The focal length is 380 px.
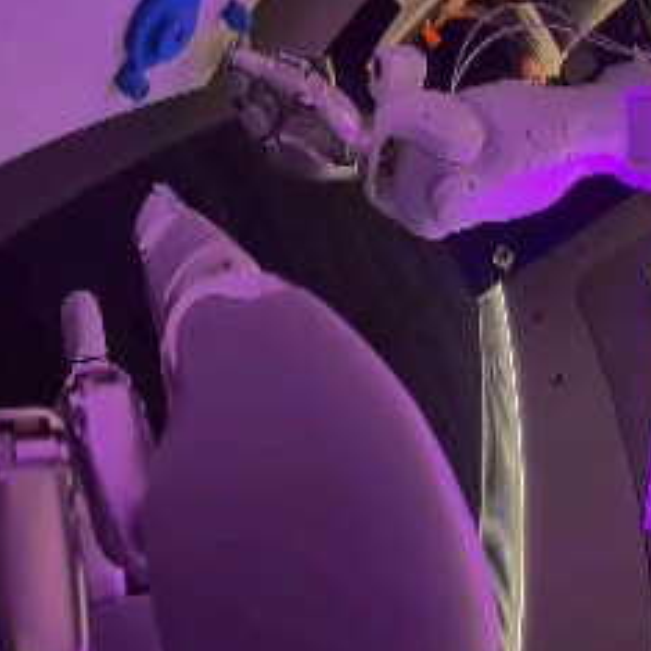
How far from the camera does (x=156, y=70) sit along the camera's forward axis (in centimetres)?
26.1

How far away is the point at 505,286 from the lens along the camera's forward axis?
266.7 cm

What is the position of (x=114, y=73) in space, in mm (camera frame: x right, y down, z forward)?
(-133, -148, 212)

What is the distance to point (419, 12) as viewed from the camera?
136.1 cm

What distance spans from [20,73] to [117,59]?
8.2 centimetres

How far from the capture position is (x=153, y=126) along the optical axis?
0.35 meters

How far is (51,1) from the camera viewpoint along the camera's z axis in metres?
0.12

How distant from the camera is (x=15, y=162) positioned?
181mm

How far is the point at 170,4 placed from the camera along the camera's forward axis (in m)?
0.19

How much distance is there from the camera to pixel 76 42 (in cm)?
15.7

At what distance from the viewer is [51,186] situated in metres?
0.25

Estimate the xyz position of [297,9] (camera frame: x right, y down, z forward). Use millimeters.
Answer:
(-10, -319, 426)

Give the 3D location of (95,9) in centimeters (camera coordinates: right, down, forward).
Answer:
(-11.0, -14.6, 15.3)
